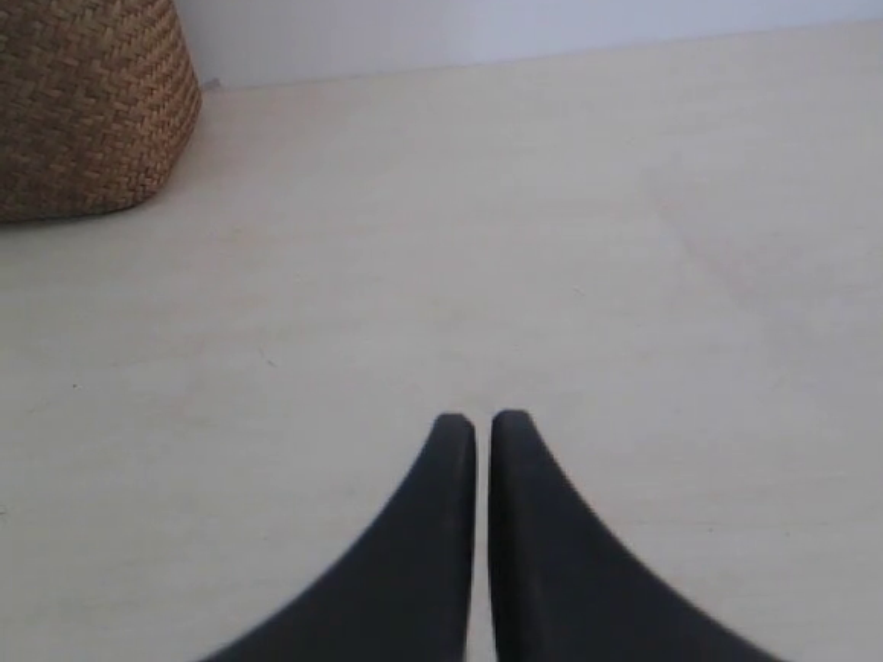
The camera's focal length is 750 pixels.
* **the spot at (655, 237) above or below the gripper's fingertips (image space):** above
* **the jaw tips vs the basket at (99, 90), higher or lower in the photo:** lower
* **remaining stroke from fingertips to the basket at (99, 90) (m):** 0.377
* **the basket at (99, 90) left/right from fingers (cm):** left: 23.3
